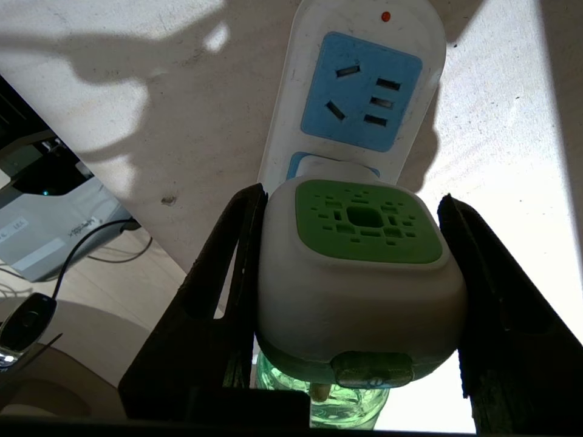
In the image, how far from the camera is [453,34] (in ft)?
0.500

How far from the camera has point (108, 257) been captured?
1245mm

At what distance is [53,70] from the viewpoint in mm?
160

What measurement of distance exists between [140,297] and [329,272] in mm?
1374

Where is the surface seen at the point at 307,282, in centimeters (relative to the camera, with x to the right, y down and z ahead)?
(0.3, 1.3, 7.9)

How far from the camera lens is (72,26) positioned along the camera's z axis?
0.152 m

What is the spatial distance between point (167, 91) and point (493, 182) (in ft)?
0.506

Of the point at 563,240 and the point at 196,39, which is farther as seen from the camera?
the point at 563,240

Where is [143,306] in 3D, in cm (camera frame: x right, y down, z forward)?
(-49.6, 29.6, 135.7)

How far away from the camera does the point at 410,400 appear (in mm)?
270

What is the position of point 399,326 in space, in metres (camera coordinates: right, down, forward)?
(0.022, 0.022, 0.078)

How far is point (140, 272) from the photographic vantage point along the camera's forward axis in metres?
1.278

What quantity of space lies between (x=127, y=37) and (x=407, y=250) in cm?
13.4

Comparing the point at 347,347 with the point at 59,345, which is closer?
the point at 347,347

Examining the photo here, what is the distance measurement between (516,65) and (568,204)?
8.3 cm

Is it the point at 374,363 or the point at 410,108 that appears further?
the point at 410,108

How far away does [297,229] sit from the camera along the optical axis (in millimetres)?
89

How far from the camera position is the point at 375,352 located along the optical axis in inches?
3.12

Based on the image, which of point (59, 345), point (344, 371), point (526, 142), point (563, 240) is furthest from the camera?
point (59, 345)

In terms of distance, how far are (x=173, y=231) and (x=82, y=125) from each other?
0.198 ft

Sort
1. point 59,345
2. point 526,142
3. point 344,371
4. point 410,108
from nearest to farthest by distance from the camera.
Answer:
1. point 344,371
2. point 410,108
3. point 526,142
4. point 59,345

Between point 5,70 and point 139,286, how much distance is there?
1241mm

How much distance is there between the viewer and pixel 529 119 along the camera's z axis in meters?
0.169
